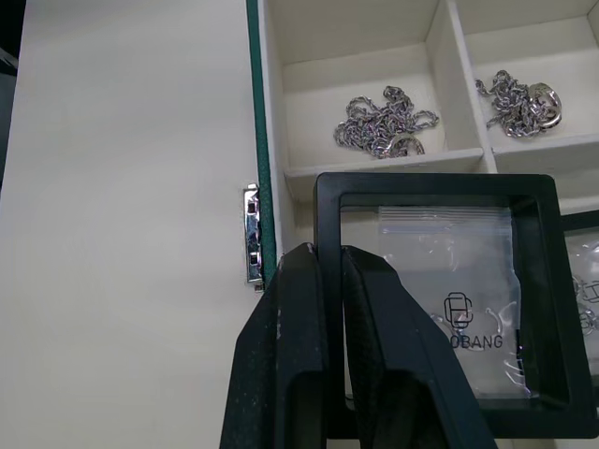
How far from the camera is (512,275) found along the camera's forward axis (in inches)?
4.10

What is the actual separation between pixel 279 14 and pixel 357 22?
38mm

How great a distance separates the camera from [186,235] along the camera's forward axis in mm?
176

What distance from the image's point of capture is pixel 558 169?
14.9 cm

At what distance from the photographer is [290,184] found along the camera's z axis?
5.70 inches

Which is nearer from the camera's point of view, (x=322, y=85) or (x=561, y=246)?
(x=561, y=246)

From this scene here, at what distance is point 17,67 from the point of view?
0.719ft

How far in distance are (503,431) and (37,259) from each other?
20.7cm

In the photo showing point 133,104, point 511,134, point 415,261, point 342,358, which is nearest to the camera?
point 342,358

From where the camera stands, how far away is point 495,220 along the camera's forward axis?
0.348ft

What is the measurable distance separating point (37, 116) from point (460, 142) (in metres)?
0.22

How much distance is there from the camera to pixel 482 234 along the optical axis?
10.6 cm

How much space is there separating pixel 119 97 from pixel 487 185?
7.51 inches

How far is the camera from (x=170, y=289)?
6.70 inches

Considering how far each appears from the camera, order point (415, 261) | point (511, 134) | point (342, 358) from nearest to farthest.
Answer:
point (342, 358)
point (415, 261)
point (511, 134)

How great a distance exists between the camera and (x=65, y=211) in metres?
0.19

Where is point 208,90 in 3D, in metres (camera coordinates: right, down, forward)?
(-0.048, -0.071, 0.194)

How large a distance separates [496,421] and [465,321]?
0.03 meters

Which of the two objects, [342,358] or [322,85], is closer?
[342,358]

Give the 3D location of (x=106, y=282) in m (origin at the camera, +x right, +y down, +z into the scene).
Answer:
(-0.093, 0.028, 0.175)

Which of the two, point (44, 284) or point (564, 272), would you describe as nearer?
point (564, 272)

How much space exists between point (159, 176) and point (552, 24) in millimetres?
207

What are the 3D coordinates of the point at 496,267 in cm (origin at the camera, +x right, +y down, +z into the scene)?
(5.7, 1.3, 10.5)
